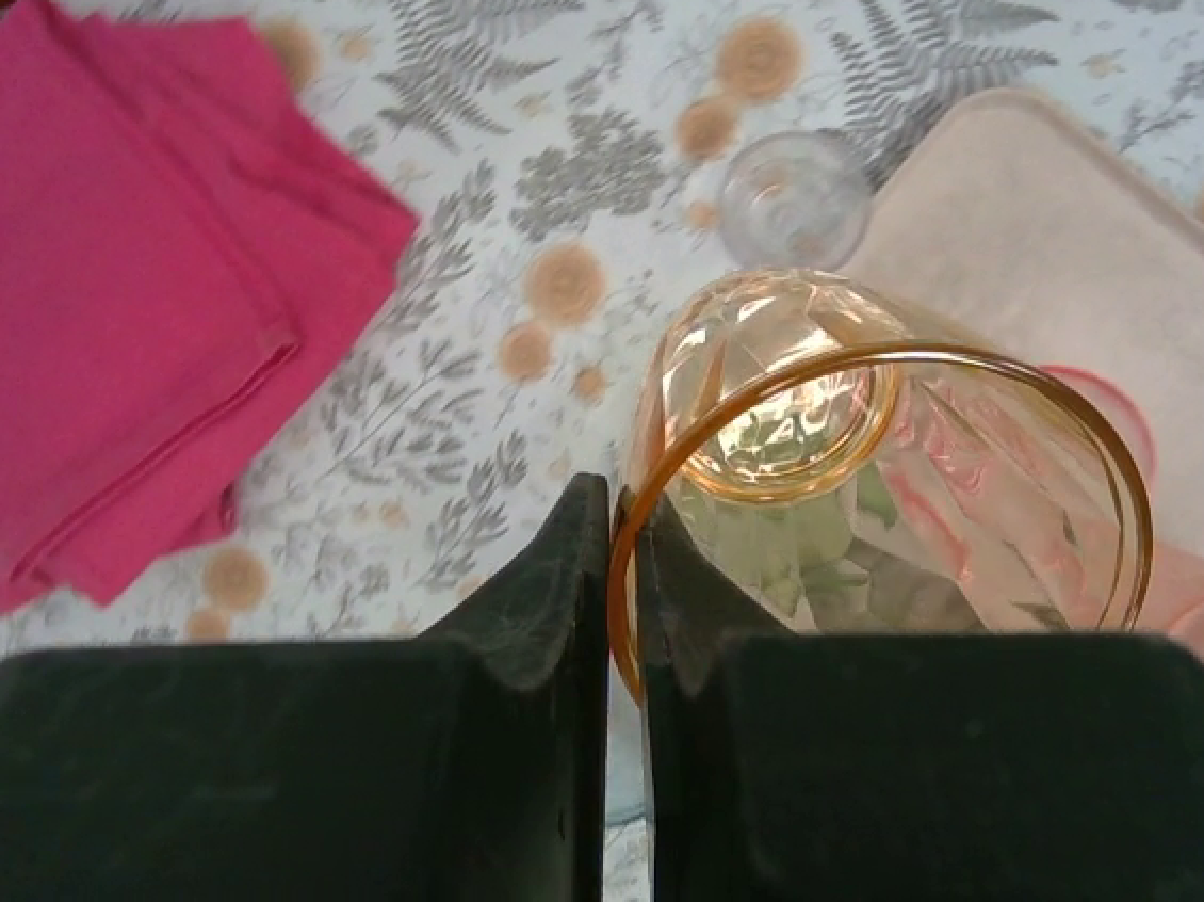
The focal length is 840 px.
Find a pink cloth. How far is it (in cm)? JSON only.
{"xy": [169, 256], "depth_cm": 42.6}
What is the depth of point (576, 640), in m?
0.081
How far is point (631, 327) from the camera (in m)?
0.436
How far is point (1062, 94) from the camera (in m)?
0.394
